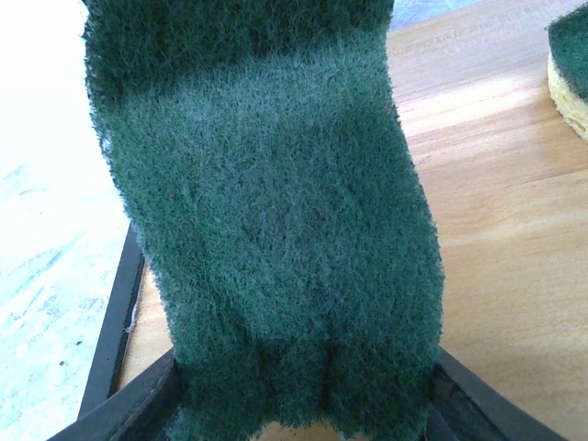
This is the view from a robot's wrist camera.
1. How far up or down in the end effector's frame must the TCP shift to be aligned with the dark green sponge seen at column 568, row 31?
You'd move 7.8 cm up.
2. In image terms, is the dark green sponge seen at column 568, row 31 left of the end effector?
No.
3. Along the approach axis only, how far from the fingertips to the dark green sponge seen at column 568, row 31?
Around 6.9 cm forward.
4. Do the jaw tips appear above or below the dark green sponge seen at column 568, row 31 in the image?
The jaw tips appear below the dark green sponge seen at column 568, row 31 in the image.
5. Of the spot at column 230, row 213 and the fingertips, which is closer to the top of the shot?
The spot at column 230, row 213 is closer to the top edge than the fingertips.
